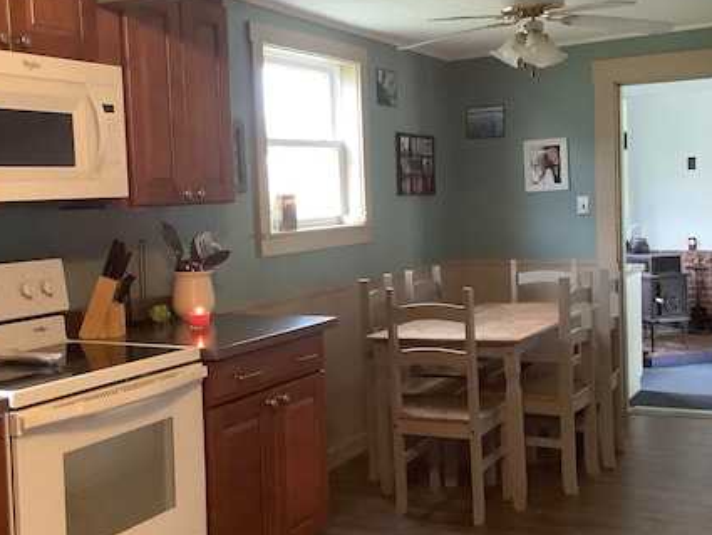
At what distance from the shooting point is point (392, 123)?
17.5 feet

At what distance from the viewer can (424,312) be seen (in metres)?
3.74

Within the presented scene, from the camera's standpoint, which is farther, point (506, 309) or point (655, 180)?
point (655, 180)

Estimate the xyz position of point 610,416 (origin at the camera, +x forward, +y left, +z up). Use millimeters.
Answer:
(4494, -1229, -719)

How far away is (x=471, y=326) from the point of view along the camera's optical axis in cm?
370

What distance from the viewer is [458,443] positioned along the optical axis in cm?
456

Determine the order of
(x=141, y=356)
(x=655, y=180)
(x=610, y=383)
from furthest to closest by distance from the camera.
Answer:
(x=655, y=180) → (x=610, y=383) → (x=141, y=356)

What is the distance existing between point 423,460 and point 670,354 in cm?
356

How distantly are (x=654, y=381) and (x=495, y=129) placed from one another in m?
2.13

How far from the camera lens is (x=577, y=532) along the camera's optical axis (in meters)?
3.64

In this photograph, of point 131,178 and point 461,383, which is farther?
point 461,383

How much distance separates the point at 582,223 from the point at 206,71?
310 cm

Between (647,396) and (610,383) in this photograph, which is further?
(647,396)

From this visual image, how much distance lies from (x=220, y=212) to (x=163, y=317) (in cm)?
68

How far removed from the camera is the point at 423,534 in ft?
12.1

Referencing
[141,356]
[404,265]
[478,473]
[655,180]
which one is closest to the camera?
[141,356]

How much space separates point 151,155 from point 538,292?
122 inches

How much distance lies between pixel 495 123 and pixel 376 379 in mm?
2405

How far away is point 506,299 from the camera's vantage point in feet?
19.7

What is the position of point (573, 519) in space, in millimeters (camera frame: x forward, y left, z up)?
(3781, -882, -1019)

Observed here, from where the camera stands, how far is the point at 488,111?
19.6ft

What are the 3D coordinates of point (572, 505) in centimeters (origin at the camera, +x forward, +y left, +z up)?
(394, -91, -101)

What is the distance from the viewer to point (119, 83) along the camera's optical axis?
2915 millimetres
